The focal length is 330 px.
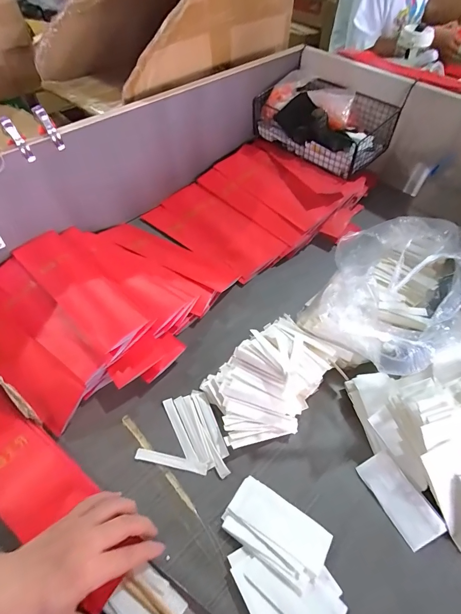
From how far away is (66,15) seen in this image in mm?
760

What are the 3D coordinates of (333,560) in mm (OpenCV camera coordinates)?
(110, 273, 356)

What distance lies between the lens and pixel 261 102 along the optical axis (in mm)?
736

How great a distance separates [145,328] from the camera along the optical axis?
1.504 feet

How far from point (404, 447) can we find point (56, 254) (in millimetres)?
560

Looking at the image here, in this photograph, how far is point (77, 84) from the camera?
31.85 inches

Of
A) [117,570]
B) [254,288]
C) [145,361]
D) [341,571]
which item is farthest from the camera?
[254,288]

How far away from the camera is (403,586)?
13.71 inches

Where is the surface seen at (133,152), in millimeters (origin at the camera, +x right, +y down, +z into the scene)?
(-167, -264, 568)

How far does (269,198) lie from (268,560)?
58.9cm

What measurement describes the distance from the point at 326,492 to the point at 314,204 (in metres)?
0.485

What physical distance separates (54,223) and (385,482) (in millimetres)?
629

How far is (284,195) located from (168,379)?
0.430 m

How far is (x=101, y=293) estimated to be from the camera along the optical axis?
0.485m

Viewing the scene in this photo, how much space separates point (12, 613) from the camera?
0.258 m

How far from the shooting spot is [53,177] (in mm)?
526

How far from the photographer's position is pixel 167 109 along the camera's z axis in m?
0.589

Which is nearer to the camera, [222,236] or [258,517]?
[258,517]

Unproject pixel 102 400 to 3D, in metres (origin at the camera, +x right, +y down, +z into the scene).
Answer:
(-0.178, 0.130, 0.461)

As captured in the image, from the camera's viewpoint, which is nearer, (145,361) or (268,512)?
(268,512)

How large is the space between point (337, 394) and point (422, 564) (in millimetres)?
200

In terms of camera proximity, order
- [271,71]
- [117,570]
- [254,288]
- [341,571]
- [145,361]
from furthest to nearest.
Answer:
1. [271,71]
2. [254,288]
3. [145,361]
4. [341,571]
5. [117,570]

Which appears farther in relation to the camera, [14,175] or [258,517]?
[14,175]
